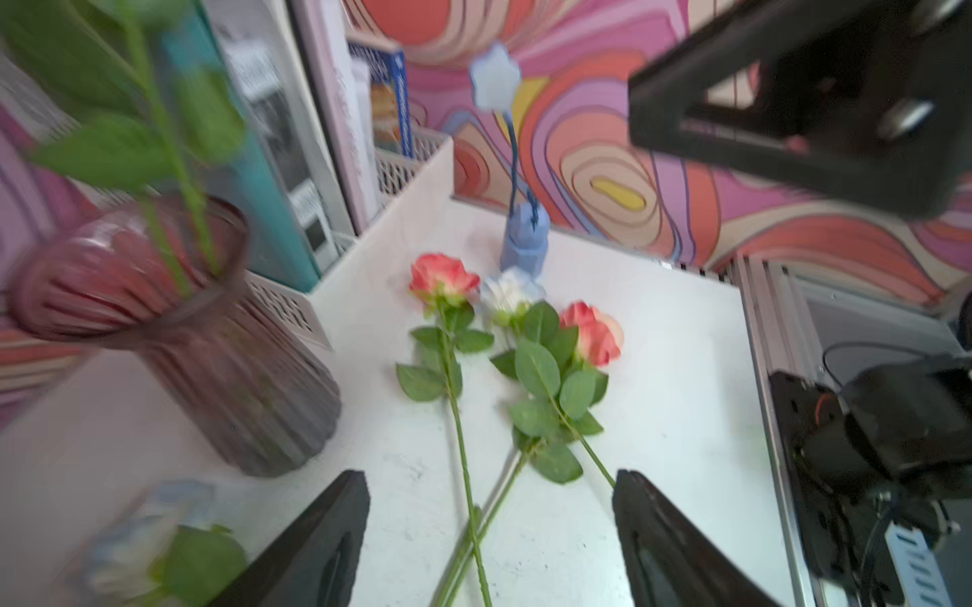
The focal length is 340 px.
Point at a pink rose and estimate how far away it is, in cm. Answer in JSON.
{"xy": [599, 330], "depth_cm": 36.7}
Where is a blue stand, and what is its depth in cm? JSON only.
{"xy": [524, 239], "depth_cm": 42.9}
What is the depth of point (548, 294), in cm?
46.6
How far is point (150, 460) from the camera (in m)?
0.302
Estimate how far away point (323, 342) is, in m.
0.379
